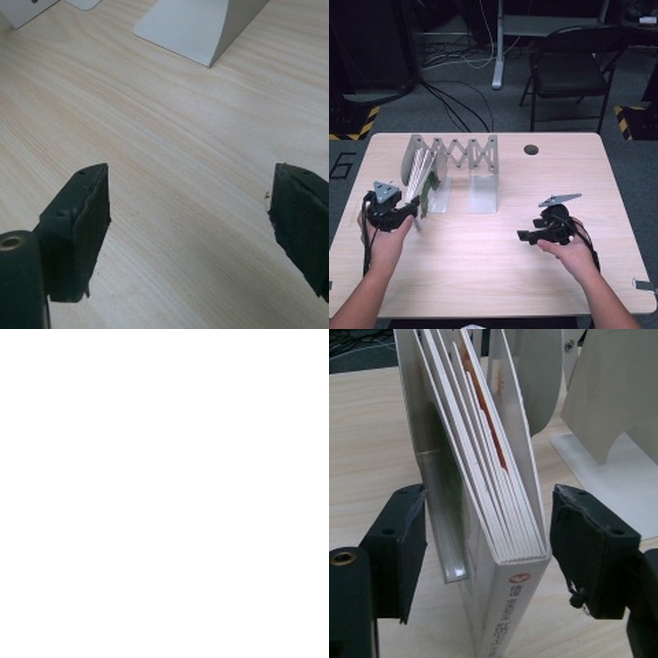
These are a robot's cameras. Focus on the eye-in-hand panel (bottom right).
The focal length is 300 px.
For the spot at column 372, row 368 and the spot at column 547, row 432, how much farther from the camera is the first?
40.3 in.
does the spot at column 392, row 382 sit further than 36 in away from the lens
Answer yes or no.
No.
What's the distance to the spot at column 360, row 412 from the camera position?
12.9 in.
